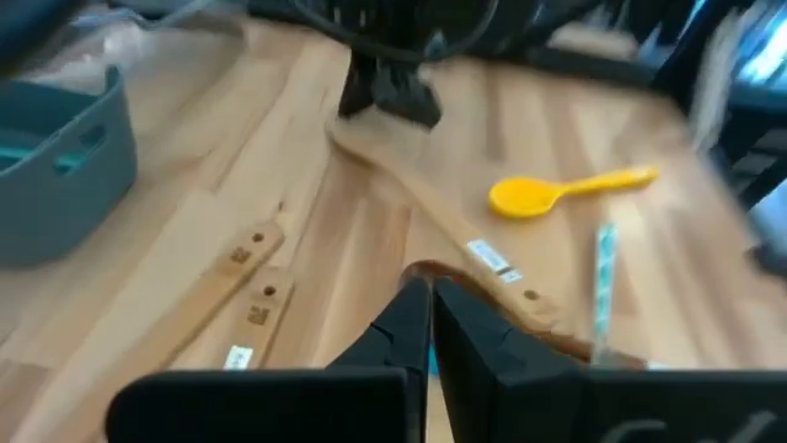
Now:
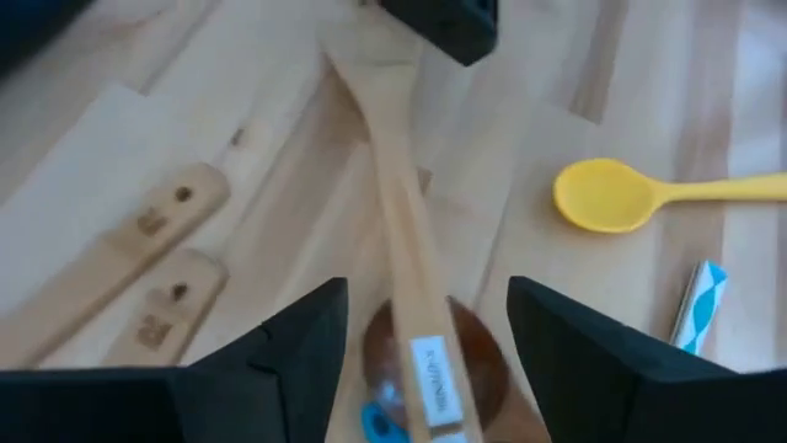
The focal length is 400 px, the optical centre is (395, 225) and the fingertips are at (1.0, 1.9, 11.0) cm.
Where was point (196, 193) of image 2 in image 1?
[265, 236]
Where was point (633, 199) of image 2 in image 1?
[543, 194]
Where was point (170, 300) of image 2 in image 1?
[264, 296]
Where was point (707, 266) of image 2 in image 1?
[601, 224]
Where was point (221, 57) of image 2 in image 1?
[259, 165]
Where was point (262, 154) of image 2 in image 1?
[299, 213]
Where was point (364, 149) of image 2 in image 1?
[365, 200]
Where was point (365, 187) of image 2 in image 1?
[372, 220]
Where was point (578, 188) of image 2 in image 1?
[505, 194]
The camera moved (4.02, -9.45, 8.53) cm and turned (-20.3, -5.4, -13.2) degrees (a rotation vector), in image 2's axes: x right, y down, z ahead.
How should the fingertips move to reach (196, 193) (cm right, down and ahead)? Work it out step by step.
In image 1: (265, 236)
Lens distortion: small
With the camera's turn undone = (265, 236) rotated by (20.3, 5.4, 13.2) degrees = (316, 64)
Shift in y = 64 - 193 = -129 px
Pixels from centre = 64 - 225 = -161 px
Depth = (focal length * move down - pixels from centre * move ahead) / shift = (400 * (-9.45) - (-161) * 8.53) / (-129) = (-3780 - (-1373.33)) / (-129) = -2406.67 / (-129) = 18.7 cm
Right of the camera = (x - centre x) * depth / focal length = (196 - 395) * 18.7 / 400 = -9.3 cm
Down from the camera = (y - centre y) * depth / focal length = (193 - 225) * 18.7 / 400 = -1.5 cm
Offset = (right, down, depth) - fingertips = (-9.3, -1.5, 18.7) - (1.0, 1.9, 11.0) = (-10.3, -3.4, 7.7) cm
Would closing now pinch that exact spot? no
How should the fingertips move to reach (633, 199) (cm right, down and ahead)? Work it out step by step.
In image 1: (543, 194)
Lens distortion: small
With the camera's turn undone = (543, 194) rotated by (20.3, 5.4, 13.2) degrees = (623, 83)
Shift in y = 83 - 199 = -116 px
Pixels from centre = 83 - 225 = -142 px
Depth = (focal length * move down - pixels from centre * move ahead) / shift = (400 * (-9.45) - (-142) * 8.53) / (-116) = (-3780 - (-1211.26)) / (-116) = -2568.74 / (-116) = 22.1 cm
Right of the camera ~ 13.3 cm
Down from the camera ~ -1.4 cm
Offset = (right, down, depth) - fingertips = (13.3, -1.4, 22.1) - (1.0, 1.9, 11.0) = (12.3, -3.3, 11.1) cm
Would closing now pinch that exact spot? no
